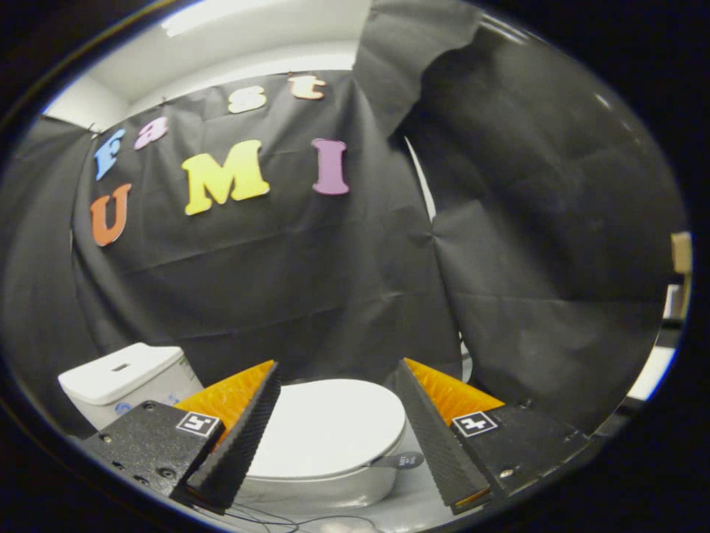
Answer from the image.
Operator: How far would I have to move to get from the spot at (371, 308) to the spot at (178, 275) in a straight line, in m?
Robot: 0.889 metres
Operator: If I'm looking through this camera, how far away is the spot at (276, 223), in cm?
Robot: 94.1 centimetres
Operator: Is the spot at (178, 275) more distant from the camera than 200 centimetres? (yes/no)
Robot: no
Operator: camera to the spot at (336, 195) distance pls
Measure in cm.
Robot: 99.7 centimetres
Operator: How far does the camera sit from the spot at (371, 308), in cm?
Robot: 102.8 centimetres
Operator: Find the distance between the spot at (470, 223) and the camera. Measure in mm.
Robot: 744 millimetres
